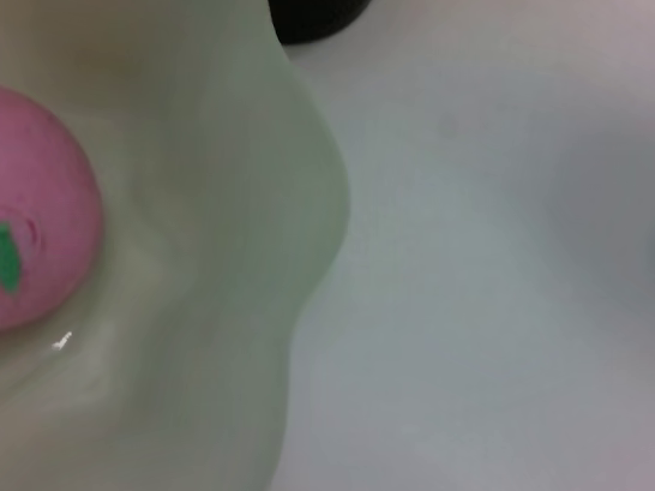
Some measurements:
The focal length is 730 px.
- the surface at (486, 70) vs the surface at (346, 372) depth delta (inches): 1.6
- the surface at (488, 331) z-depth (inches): 9.1
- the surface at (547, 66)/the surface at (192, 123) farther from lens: surface at (547, 66)
